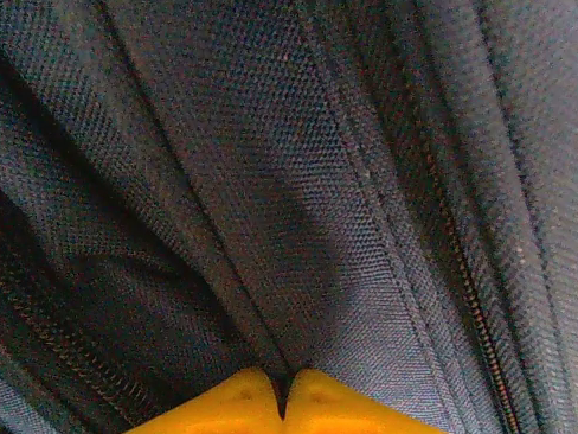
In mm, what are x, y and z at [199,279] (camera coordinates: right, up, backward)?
(-17, -12, -87)

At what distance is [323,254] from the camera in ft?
0.270

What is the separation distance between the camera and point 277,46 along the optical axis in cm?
6.4

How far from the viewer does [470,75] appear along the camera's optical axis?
64 millimetres

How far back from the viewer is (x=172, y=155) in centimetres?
7.3

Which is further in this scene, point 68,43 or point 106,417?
point 106,417

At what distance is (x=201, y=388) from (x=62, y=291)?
1.35 inches

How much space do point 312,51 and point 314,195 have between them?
0.89 inches

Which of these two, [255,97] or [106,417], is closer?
[255,97]

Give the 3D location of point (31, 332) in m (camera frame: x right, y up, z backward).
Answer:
(-0.047, -0.021, -0.082)

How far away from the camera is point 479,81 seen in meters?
0.064

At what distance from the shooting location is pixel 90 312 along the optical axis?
87 mm

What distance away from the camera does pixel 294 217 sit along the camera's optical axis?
79 millimetres

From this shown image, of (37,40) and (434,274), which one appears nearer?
(37,40)

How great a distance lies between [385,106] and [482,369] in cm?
5.9

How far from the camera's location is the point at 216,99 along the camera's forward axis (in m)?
0.069

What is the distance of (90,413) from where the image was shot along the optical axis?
0.088 m

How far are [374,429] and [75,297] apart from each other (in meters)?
0.059

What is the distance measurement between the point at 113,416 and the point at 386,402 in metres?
0.058

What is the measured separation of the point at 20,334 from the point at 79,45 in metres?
0.053

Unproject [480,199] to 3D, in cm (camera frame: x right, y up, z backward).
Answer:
(3.0, 0.3, -7.4)
